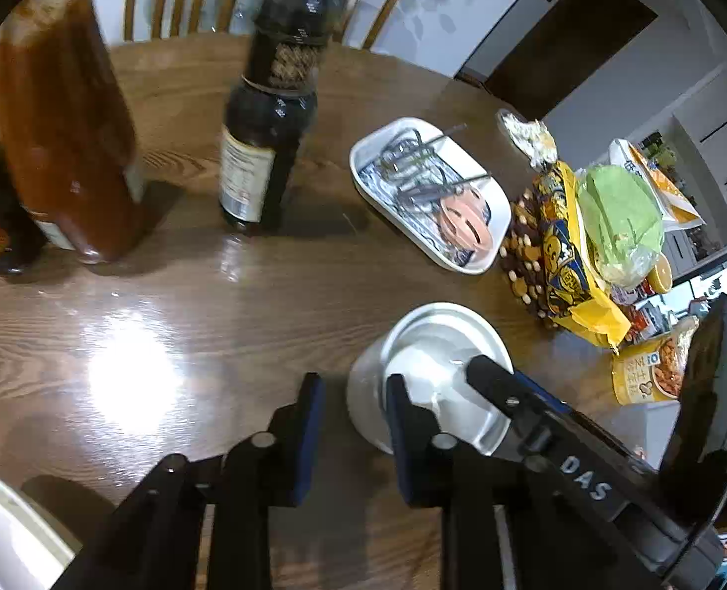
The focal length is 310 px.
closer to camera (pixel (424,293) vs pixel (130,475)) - Pixel (130,475).
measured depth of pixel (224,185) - 0.151 m.
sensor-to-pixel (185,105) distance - 0.204 m.
